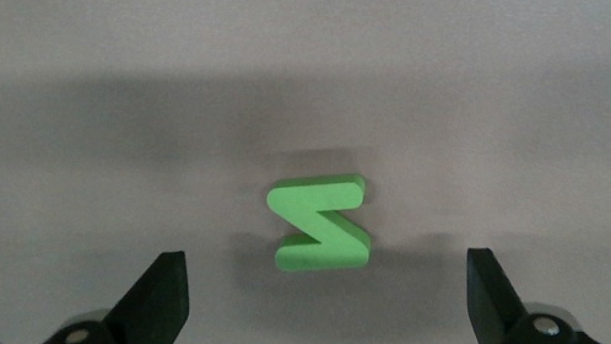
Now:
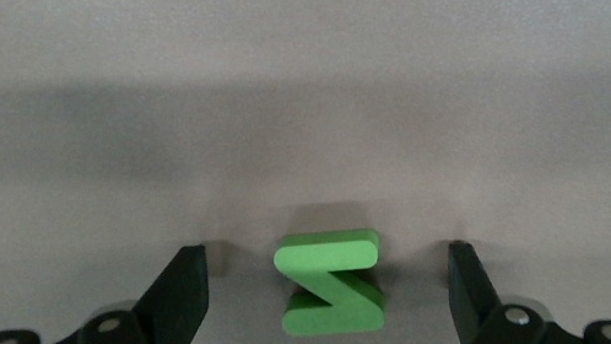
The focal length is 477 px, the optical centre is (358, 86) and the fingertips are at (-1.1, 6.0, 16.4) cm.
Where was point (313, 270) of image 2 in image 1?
[303, 210]
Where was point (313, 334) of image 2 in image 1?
[304, 270]
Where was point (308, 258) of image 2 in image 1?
[297, 198]
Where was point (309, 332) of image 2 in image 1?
[300, 268]
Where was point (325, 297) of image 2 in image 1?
[314, 235]
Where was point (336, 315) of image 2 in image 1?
[325, 252]
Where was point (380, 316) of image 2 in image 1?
[366, 253]
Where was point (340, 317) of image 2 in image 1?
[328, 254]
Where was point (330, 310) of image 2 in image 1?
[319, 247]
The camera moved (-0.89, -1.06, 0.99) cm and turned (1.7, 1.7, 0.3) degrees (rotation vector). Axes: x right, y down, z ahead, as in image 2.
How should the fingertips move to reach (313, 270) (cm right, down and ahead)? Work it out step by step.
In image 1: (303, 210)
Lens distortion: small
Without the rotation = (303, 210) rotated by (-1.7, -1.7, -0.3) degrees = (289, 226)
Parallax in y = 226 - 270 = -44 px
Pixels from centre = 226 - 86 = 140 px
Depth = (focal length · move down - pixels from centre · move ahead) / parallax = (477 · (-1.06) - 140 · 0.99) / (-44) = (-505.62 - 138.6) / (-44) = -644.22 / (-44) = 14.6 cm
Right of the camera = (x - centre x) · depth / focal length = (313 - 358) · 14.6 / 477 = -1.4 cm
Down from the camera = (y - centre y) · depth / focal length = (270 - 86) · 14.6 / 477 = 5.6 cm
Offset = (right, down, depth) - fingertips = (-1.4, 5.6, 14.6) - (-1.1, 6.0, 16.4) = (-0.3, -0.4, -1.8) cm
Would closing now pinch that exact spot? yes
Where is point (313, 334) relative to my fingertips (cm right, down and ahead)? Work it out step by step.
In image 1: (304, 270)
Lens distortion: small
Without the rotation = (304, 270) rotated by (-1.7, -1.7, -0.3) degrees = (290, 288)
Parallax in y = 288 - 334 = -46 px
Pixels from centre = 288 - 86 = 202 px
Depth = (focal length · move down - pixels from centre · move ahead) / parallax = (477 · (-1.06) - 202 · 0.99) / (-46) = (-505.62 - 199.98) / (-46) = -705.6 / (-46) = 15.3 cm
Right of the camera = (x - centre x) · depth / focal length = (313 - 358) · 15.3 / 477 = -1.4 cm
Down from the camera = (y - centre y) · depth / focal length = (334 - 86) · 15.3 / 477 = 8.0 cm
Offset = (right, down, depth) - fingertips = (-1.4, 8.0, 15.3) - (-1.1, 6.0, 16.4) = (-0.3, 2.0, -1.1) cm
Would closing now pinch that exact spot? no
